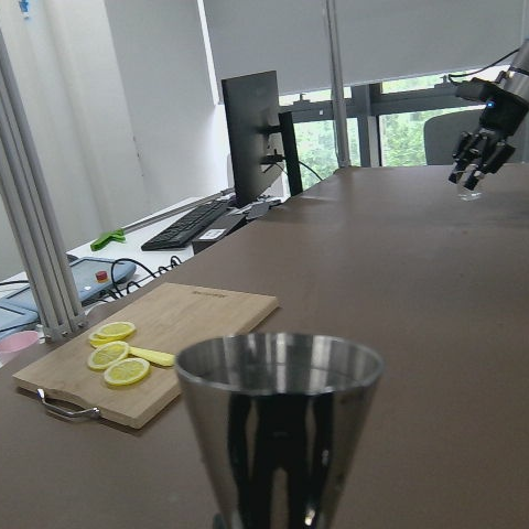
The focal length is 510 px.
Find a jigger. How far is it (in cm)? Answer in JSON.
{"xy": [277, 402], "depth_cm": 14.1}
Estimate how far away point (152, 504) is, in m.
0.469
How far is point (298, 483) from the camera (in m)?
0.146
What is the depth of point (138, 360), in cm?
66.6
